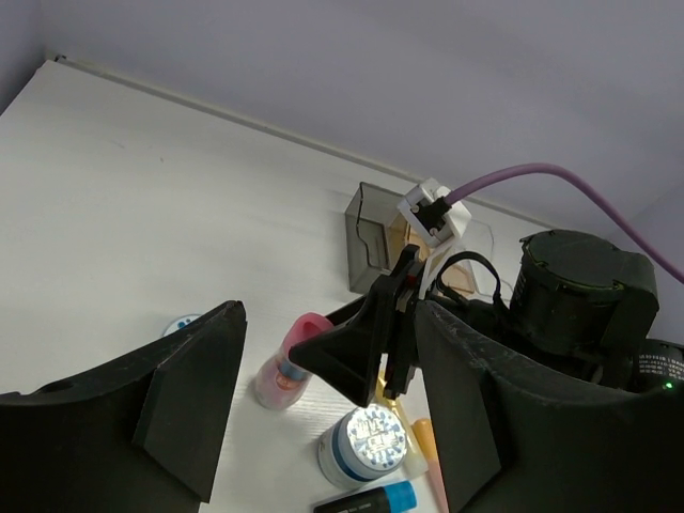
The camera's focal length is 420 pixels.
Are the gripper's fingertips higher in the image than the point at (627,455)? Yes.
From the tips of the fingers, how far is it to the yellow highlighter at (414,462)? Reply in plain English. Approximately 364 mm.
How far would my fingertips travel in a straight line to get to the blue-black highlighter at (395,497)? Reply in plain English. Roughly 340 mm.
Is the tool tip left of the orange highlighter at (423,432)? yes
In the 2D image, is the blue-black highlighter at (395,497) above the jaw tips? No.
